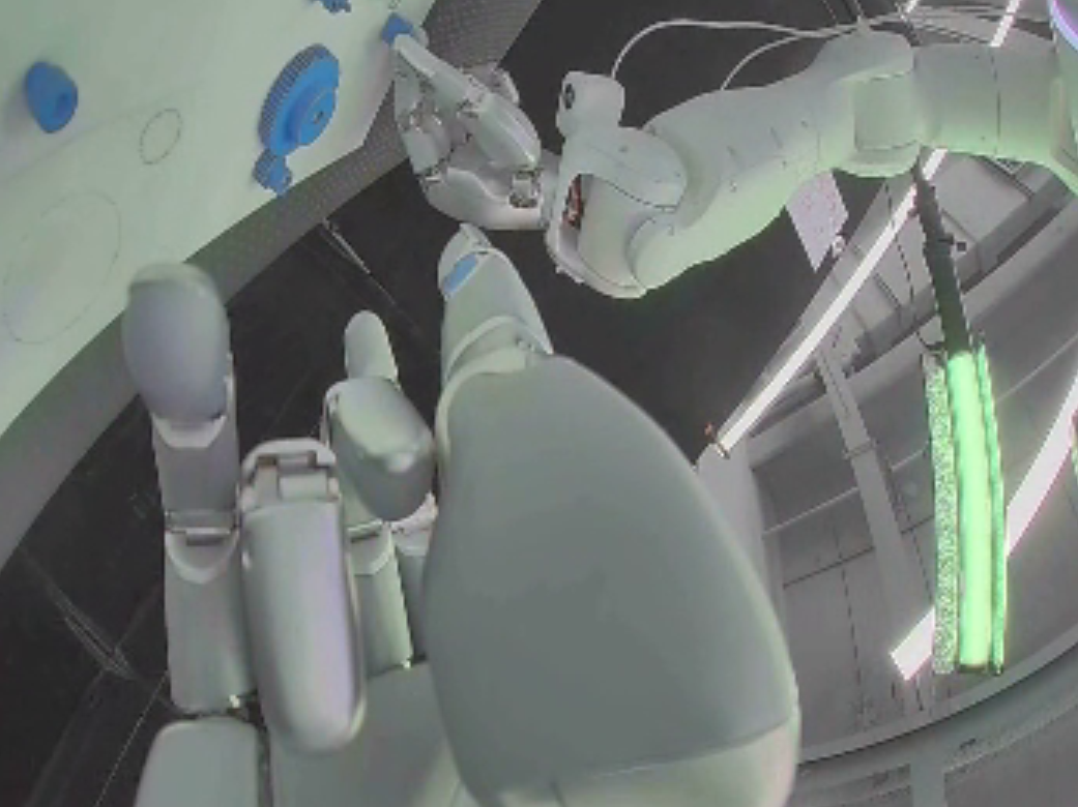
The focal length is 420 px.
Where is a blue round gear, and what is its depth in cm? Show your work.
Pixel: (299, 107)
Edges: (276, 152), (328, 50)
Size in the image = √((328 − 276)² + (152 − 50)²) = 114 px
True size ≈ 5.9 cm
Depth = focal length × true size / size in the image = 420 × 5.9 / 114 = 21.7 cm
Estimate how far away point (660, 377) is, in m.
1.172
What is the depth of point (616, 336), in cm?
113.9
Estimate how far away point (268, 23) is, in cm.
15.2
